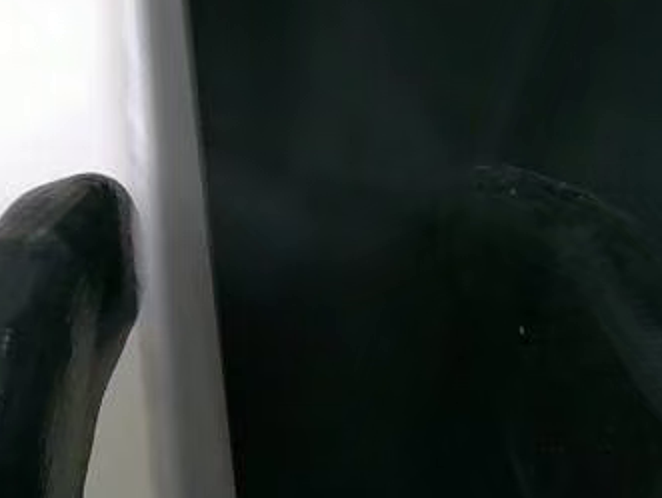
Prompt: Which is the far one, point (335, 281) or point (573, 251)?
Response: point (335, 281)

Prompt: I want to know how far point (603, 151) is from point (461, 173). Measure in centimeters. A rough figure will do.
Response: 2

Prompt: What distance separates point (363, 151) from the camera (centimeters)? A rough figure will do.
Response: 12

Prompt: Looking at this photo, what's the depth of point (403, 59) (centimeters)? A rough figure will do.
Response: 12

Prompt: Tell me the distance between point (363, 151) and point (567, 119). Measure in centimeters. A rough figure will do.
Response: 3

Prompt: How far does point (461, 173) lie from the point of view of this shot (centimeters)? A rough figure will do.
Response: 11

Prompt: Find the distance between point (567, 119) and the camera. Measure in centimeters. A rough figure will do.
Response: 11

Prompt: I need to know if point (603, 151) is closer than 20 cm to the camera. (yes/no)
Response: Yes

